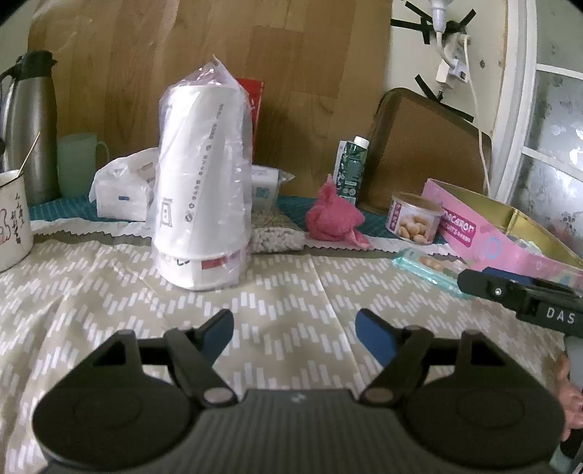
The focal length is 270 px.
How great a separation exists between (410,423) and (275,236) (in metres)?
0.233

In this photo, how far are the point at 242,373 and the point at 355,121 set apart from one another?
0.495m

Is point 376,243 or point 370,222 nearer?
point 376,243

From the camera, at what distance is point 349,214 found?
30.5 centimetres

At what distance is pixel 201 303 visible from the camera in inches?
7.54

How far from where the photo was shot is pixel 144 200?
27.4 cm

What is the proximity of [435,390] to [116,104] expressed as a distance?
0.568m

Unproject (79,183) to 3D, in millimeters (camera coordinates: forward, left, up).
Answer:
(336, 367, 112)

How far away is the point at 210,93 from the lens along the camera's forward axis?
152mm

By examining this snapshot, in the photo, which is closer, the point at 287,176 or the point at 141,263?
the point at 141,263

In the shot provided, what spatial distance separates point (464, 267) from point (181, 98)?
0.365 meters

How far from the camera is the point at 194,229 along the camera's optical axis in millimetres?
185

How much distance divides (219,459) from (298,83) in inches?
20.47

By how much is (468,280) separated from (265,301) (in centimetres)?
15.7

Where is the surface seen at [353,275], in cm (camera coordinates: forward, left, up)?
(26.4, -5.4, -2.5)

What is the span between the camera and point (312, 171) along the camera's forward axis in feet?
1.715

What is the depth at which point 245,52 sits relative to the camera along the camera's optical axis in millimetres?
377

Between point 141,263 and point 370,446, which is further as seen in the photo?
point 141,263

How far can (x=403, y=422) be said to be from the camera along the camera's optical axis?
4.9 cm

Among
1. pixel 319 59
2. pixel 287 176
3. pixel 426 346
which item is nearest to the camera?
pixel 426 346

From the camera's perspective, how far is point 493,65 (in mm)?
472

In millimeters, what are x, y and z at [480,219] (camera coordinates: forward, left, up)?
(315, -252, 44)

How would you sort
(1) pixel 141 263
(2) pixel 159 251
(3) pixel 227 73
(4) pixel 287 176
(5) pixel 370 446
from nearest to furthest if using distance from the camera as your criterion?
(5) pixel 370 446 → (3) pixel 227 73 → (2) pixel 159 251 → (1) pixel 141 263 → (4) pixel 287 176
